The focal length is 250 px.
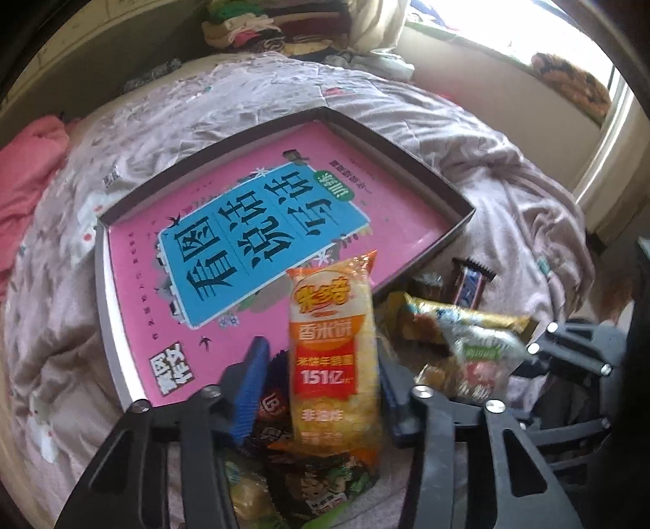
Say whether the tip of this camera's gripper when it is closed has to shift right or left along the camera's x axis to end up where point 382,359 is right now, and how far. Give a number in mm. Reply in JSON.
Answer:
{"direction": "right", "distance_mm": 25}

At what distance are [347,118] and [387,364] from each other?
268 mm

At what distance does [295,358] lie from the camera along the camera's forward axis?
98 millimetres

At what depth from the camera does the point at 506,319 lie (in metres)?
0.134

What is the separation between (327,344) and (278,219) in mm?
139

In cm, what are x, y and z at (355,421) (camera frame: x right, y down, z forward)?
(1.3, 5.2, 8.1)

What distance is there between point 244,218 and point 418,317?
16.1cm

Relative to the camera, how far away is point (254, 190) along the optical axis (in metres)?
0.226

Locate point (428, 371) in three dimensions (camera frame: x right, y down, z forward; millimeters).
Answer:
(62, 53, 126)

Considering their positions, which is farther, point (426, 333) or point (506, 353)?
point (426, 333)

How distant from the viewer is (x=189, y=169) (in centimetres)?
23.0

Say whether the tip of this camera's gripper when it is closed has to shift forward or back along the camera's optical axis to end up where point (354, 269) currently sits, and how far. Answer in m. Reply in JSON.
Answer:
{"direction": "back", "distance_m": 0.023}

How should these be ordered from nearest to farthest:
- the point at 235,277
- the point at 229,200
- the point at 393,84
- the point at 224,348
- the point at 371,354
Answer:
the point at 371,354 → the point at 224,348 → the point at 235,277 → the point at 229,200 → the point at 393,84

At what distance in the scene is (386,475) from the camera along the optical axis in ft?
0.384

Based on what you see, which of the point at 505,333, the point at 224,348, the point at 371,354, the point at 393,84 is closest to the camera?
the point at 371,354

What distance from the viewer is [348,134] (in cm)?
25.7

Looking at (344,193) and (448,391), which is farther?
(344,193)

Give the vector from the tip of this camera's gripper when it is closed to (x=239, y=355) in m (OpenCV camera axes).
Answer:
(-0.053, 0.016, 0.025)

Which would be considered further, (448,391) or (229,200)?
(229,200)

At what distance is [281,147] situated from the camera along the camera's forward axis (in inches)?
10.23

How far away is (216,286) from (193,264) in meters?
0.033

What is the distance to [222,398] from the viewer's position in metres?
0.072

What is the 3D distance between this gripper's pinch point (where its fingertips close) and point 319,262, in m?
0.074

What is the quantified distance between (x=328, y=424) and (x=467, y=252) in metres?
0.184

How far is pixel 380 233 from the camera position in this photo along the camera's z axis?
20.0 cm

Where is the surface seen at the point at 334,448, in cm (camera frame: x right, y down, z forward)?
(0.5, 6.4, 7.9)

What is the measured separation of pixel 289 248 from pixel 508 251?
0.206 m
